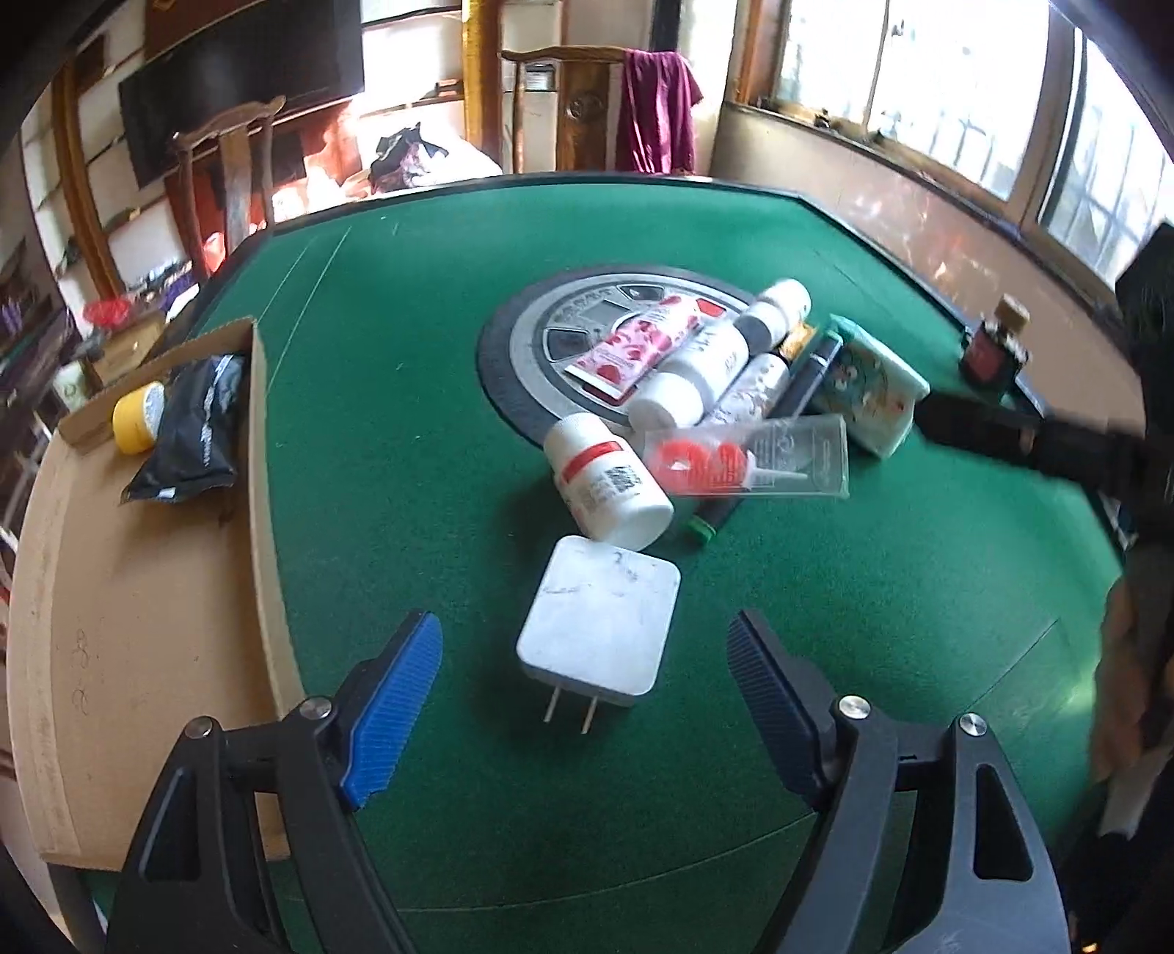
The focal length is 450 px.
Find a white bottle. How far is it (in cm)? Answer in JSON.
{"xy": [617, 505], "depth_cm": 15.3}
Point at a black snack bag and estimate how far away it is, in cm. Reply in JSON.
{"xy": [205, 409], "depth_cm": 17.0}
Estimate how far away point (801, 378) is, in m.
0.200
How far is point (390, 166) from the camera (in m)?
1.292
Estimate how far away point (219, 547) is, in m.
0.161
